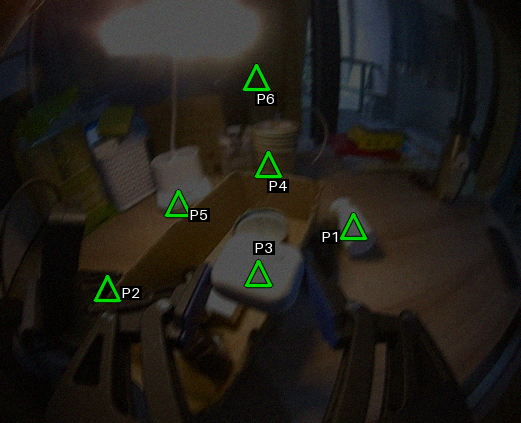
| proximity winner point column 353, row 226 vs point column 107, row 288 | point column 107, row 288 |
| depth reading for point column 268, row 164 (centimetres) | 31 |
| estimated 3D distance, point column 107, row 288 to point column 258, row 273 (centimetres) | 16 |
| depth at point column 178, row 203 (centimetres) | 32 |
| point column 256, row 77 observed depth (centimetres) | 38 |
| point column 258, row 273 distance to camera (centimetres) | 10 |
